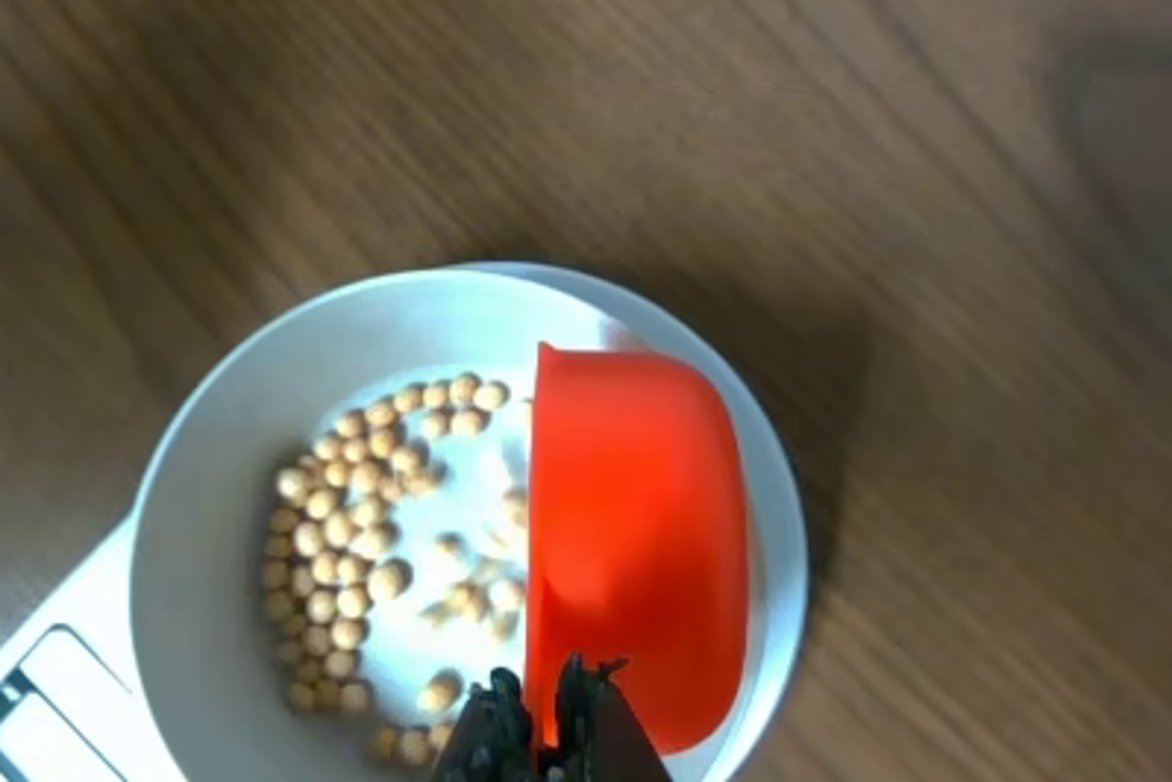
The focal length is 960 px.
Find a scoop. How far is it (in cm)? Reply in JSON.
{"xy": [638, 507], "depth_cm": 12.5}
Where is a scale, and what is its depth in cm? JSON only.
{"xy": [45, 777], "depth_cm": 24.0}
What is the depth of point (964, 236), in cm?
26.7
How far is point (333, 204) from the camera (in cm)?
27.1
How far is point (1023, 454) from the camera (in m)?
0.260
